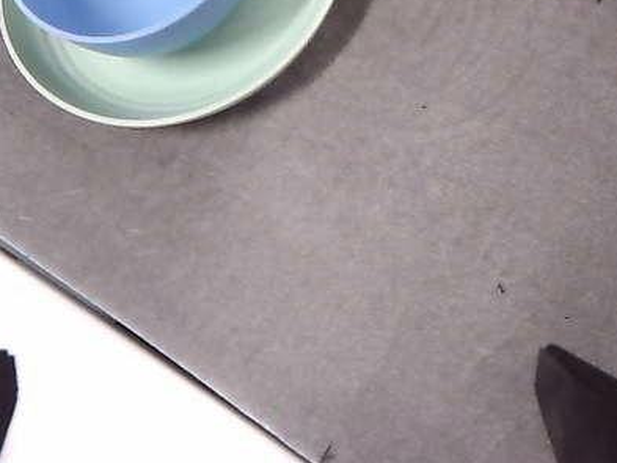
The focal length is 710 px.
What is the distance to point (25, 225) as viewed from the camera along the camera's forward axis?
0.374 metres

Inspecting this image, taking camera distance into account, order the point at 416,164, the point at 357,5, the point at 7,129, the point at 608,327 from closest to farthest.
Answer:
the point at 608,327
the point at 416,164
the point at 357,5
the point at 7,129

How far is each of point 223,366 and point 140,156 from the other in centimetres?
12.0

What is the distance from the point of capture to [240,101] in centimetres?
34.2

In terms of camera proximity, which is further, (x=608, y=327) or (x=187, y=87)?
(x=187, y=87)

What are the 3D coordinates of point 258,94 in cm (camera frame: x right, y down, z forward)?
(-2.6, -7.1, 36.4)

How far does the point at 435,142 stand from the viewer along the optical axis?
0.339 metres

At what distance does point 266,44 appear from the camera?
0.367 metres

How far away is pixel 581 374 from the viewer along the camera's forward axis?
0.365 ft

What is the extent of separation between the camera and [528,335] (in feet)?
1.022

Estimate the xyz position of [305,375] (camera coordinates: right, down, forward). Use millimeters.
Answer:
(-2, 66, 326)

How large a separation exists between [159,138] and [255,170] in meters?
0.058

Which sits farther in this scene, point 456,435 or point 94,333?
point 94,333

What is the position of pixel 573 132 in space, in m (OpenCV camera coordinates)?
(0.121, -0.045, 0.328)

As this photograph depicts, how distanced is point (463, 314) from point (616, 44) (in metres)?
0.145

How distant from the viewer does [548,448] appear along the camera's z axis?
300 millimetres

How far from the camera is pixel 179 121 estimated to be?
341 mm

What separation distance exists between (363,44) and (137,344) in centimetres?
18.8

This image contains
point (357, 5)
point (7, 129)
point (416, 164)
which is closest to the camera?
point (416, 164)

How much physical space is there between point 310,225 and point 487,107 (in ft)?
0.331

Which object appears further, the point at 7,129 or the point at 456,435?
the point at 7,129

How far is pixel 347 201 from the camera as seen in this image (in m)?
0.341

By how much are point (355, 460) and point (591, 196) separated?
155mm
